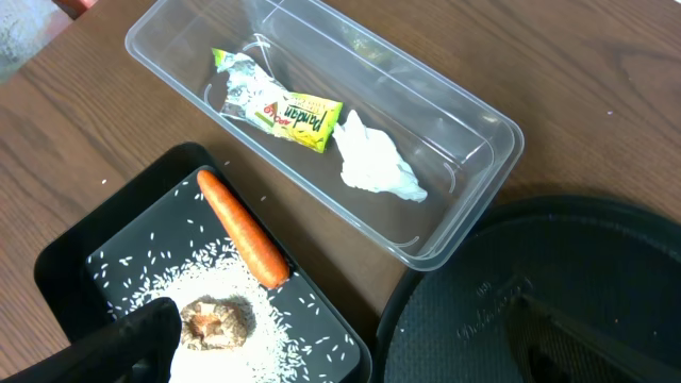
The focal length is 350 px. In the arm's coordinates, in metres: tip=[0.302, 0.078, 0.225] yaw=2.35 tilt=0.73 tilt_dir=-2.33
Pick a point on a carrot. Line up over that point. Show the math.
Carrot: pixel (261, 255)
Going straight down, the gripper lands at: (347, 295)
Gap right in the image: about -0.077 m
Gap up in the image: about 0.034 m
Image right, in the arm's axes = (cos(yaw), sin(yaw)) = (cos(2.35), sin(2.35)) = (-0.703, 0.711)
Image up, in the arm's axes = (-sin(yaw), cos(yaw)) = (-0.711, -0.703)
Move = gap right * image right + gap up * image up = -0.077 * (-0.703, 0.711) + 0.034 * (-0.711, -0.703) = (0.030, -0.079) m
Goal = tip + move = (0.302, 0.078) + (0.030, -0.079) = (0.332, -0.001) m
Distance to move = sqrt(0.030^2 + (-0.079)^2) = 0.085 m
Lined up before the move (within 0.02 m)? 0.085 >= 0.02, so no
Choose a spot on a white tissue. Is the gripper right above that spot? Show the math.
White tissue: pixel (377, 171)
Going straight down, the gripper lands at: (347, 295)
Gap right in the image: about 0.027 m
Gap up in the image: about 0.108 m
Image right, in the arm's axes = (cos(yaw), sin(yaw)) = (cos(2.35), sin(2.35)) = (-0.703, 0.711)
Image up, in the arm's axes = (-sin(yaw), cos(yaw)) = (-0.711, -0.703)
Move = gap right * image right + gap up * image up = 0.027 * (-0.703, 0.711) + 0.108 * (-0.711, -0.703) = (-0.096, -0.057) m
Goal = tip + move = (0.302, 0.078) + (-0.096, -0.057) = (0.206, 0.021) m
Distance to move = sqrt((-0.096)^2 + (-0.057)^2) = 0.112 m
Lined up (within 0.02 m)? 0.112 >= 0.02, so no
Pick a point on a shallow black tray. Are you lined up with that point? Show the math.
Shallow black tray: pixel (77, 299)
Going straight down, the gripper lands at: (347, 295)
Gap right in the image: about -0.255 m
Gap up in the image: about -0.007 m
Image right, in the arm's axes = (cos(yaw), sin(yaw)) = (cos(2.35), sin(2.35)) = (-0.703, 0.711)
Image up, in the arm's axes = (-sin(yaw), cos(yaw)) = (-0.711, -0.703)
Move = gap right * image right + gap up * image up = -0.255 * (-0.703, 0.711) + (-0.007) * (-0.711, -0.703) = (0.184, -0.176) m
Goal = tip + move = (0.302, 0.078) + (0.184, -0.176) = (0.486, -0.098) m
Distance to move = sqrt(0.184^2 + (-0.176)^2) = 0.255 m
Lined up (within 0.02 m)? 0.255 >= 0.02, so no
